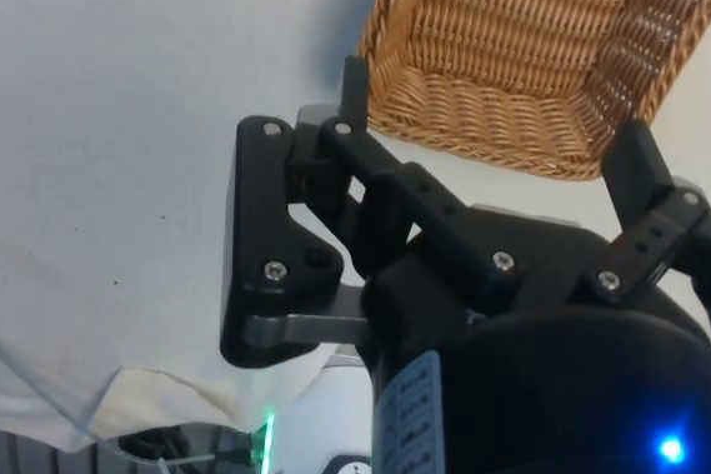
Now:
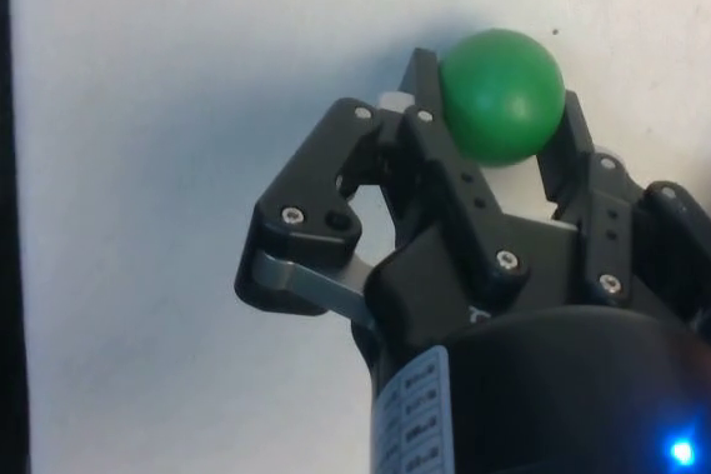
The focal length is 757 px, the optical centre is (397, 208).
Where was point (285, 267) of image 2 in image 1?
moved
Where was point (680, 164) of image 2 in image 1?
out of view
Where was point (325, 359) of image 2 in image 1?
[142, 52]
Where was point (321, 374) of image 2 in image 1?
[142, 66]
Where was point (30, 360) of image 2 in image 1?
out of view
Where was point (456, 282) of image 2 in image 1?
moved
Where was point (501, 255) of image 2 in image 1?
moved
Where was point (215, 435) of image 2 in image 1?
[77, 126]
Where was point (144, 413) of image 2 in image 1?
[22, 107]
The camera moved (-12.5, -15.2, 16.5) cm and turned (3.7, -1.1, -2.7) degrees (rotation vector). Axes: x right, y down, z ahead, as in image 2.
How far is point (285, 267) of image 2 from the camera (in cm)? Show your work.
Same point in image 1: it moved, so can't triangulate
Estimated depth ≈ 15.1 cm
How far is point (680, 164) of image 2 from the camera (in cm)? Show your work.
Same point in image 1: out of view, so can't triangulate
Estimated depth ≈ 29.8 cm
